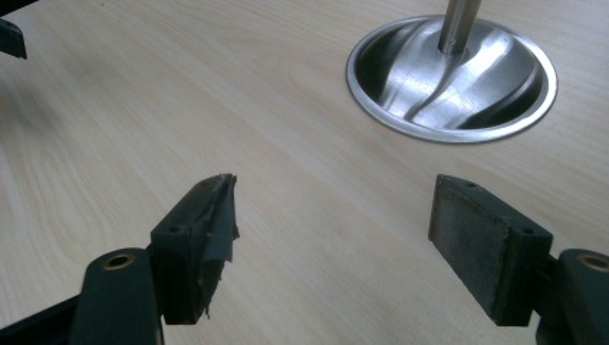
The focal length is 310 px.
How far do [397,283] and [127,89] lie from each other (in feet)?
0.876

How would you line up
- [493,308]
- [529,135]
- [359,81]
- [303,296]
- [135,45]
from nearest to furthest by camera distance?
[493,308], [303,296], [529,135], [359,81], [135,45]

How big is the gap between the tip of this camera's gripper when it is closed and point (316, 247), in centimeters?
7.1

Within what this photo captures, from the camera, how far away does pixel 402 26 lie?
0.258 m

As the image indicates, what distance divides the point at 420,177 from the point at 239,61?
0.184 metres

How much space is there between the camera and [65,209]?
0.695 ft

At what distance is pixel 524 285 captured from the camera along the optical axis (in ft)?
0.220

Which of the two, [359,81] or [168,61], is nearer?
[359,81]

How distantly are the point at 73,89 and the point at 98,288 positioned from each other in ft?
0.990

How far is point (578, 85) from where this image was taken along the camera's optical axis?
0.212 m

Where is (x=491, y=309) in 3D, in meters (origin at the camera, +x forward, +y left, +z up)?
(0.072, -0.044, -0.032)

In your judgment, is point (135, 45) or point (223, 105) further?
point (135, 45)

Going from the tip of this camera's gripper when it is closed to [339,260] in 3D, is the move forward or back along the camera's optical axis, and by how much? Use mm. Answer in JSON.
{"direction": "forward", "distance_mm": 56}

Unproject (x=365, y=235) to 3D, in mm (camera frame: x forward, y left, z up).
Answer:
(174, -34, -35)

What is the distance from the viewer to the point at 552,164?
7.19 inches

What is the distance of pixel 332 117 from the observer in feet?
0.738

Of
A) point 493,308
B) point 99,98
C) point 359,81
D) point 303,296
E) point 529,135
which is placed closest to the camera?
point 493,308

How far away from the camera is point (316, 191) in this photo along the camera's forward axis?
193mm

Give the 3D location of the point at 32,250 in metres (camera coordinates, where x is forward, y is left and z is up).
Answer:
(0.198, 0.173, -0.050)

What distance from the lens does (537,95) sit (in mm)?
207

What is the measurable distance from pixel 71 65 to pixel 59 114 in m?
0.069

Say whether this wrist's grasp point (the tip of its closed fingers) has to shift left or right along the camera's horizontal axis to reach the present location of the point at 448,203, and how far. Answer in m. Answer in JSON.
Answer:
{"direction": "right", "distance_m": 0.033}

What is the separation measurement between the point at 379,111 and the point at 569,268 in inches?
6.65

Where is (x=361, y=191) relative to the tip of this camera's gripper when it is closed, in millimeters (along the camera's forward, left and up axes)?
(77, -26, -5)

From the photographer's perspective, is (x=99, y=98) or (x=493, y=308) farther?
(x=99, y=98)

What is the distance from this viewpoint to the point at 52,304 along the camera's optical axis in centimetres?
17.7

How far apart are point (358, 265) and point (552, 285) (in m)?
0.109
